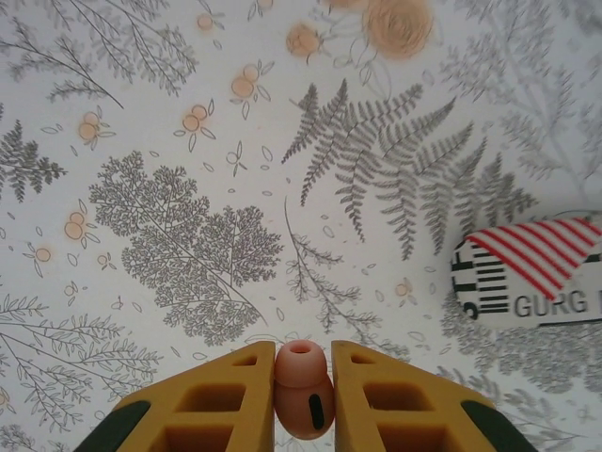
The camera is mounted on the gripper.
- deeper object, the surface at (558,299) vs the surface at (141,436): The surface at (558,299)
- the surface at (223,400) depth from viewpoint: 0.07 m
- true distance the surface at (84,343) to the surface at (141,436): 0.21 m
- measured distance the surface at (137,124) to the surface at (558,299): 0.26 m
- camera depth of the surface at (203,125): 0.22 m
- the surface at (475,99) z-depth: 0.22 m
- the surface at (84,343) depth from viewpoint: 0.23 m
